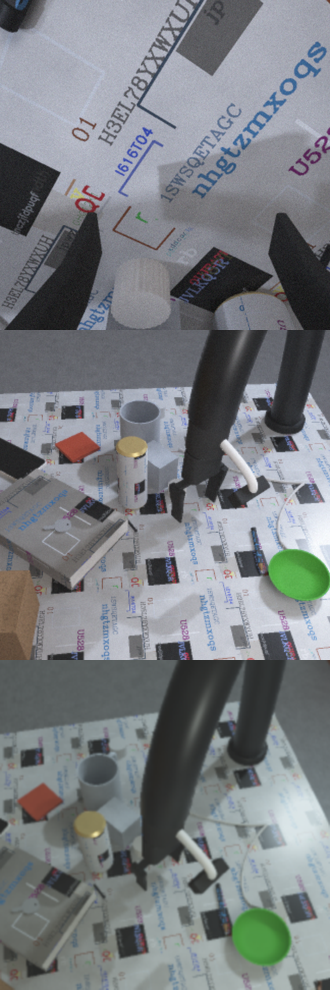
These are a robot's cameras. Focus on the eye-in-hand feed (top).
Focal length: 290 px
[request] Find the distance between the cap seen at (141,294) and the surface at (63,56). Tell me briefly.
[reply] 13.0 centimetres
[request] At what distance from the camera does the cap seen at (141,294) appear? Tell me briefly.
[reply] The camera is 16.3 centimetres from the cap seen at (141,294).
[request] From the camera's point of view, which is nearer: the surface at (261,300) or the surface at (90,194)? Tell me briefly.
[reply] Pretty sure it's the surface at (90,194).
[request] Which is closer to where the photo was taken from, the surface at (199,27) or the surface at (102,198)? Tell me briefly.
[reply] That would be the surface at (199,27).
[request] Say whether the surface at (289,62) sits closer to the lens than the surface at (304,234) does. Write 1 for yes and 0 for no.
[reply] 1
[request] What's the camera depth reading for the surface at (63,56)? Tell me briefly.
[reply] It's roughly 12.4 centimetres from the lens.
